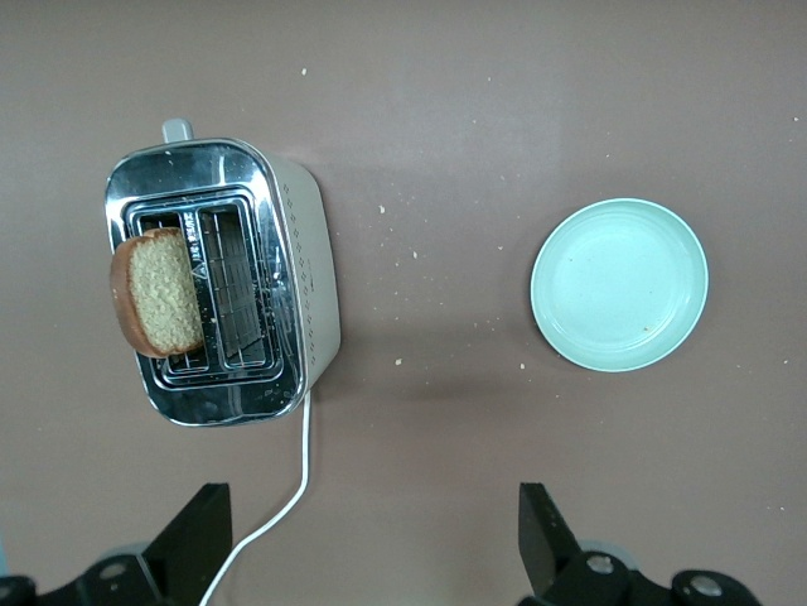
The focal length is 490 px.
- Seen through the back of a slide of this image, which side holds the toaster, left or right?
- right
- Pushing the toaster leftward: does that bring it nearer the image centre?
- no
